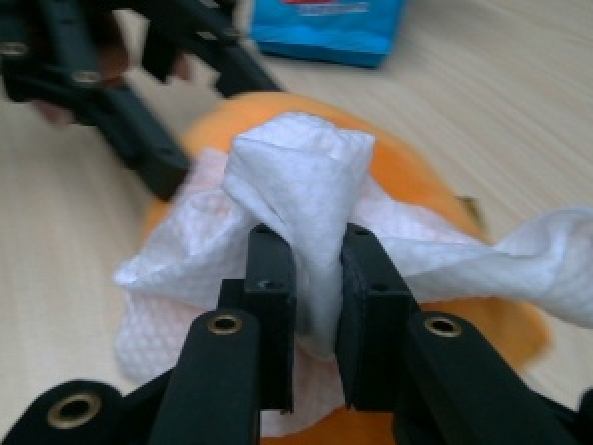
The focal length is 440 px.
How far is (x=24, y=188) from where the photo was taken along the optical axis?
10.06 inches

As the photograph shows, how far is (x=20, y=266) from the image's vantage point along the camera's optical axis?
21.9cm

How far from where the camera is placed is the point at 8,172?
26.3 centimetres

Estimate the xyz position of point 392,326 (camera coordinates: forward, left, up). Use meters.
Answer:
(0.072, -0.015, -0.017)

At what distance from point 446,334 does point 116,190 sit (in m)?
0.235

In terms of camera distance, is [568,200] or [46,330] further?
[568,200]

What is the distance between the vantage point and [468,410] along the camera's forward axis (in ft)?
0.169

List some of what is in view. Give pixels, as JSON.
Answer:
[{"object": "plush", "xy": [412, 172]}, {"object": "wipe", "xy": [302, 184]}]

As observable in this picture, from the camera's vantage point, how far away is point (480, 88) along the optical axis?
341mm

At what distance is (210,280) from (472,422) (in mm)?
58

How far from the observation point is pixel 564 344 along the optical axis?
0.210 m

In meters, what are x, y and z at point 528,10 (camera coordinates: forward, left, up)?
(0.427, -0.219, 0.201)

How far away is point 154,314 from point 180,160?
56 millimetres

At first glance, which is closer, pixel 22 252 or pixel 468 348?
pixel 468 348

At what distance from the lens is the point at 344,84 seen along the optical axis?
338 mm

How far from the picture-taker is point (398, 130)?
1.001 ft

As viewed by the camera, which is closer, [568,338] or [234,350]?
[234,350]

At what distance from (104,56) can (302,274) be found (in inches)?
6.36
